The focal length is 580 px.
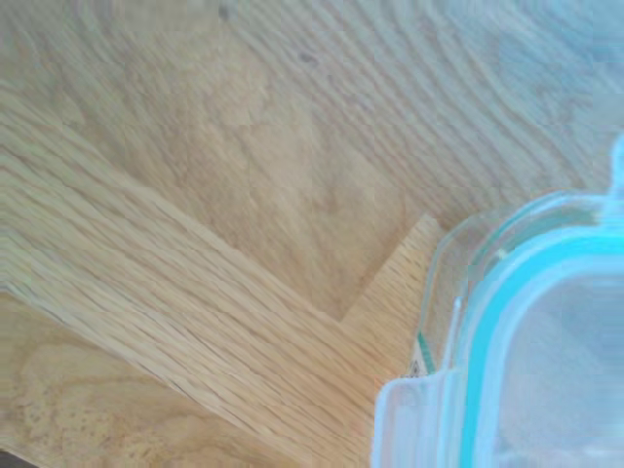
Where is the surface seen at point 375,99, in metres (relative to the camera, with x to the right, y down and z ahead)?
(0.018, -0.046, 0.195)

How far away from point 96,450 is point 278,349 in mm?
69

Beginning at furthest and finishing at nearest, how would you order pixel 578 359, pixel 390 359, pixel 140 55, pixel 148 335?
pixel 578 359
pixel 390 359
pixel 148 335
pixel 140 55

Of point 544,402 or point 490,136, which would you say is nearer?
point 490,136

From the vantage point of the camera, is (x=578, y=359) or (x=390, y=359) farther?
(x=578, y=359)

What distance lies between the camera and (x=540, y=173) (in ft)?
0.72

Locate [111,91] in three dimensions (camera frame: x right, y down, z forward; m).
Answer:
(-0.061, -0.043, 0.173)

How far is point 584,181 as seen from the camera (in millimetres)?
225

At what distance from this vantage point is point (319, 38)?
0.18 metres

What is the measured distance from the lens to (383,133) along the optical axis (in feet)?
0.65

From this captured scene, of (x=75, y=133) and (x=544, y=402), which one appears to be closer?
(x=75, y=133)

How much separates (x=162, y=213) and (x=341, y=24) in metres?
0.08

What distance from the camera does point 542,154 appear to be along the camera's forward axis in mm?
217

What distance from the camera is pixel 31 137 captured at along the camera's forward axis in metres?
0.17

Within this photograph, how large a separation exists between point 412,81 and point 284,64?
44 mm

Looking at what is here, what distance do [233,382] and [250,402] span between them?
1.0cm

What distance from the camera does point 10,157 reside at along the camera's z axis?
0.17m

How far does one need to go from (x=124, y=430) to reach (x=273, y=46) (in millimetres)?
136

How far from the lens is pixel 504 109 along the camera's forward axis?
208mm

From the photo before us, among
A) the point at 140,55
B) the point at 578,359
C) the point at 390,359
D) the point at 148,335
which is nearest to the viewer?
the point at 140,55

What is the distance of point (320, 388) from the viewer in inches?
8.47

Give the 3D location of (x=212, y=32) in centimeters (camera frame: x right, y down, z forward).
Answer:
(-3.2, -6.1, 17.6)

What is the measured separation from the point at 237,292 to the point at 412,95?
0.09 m
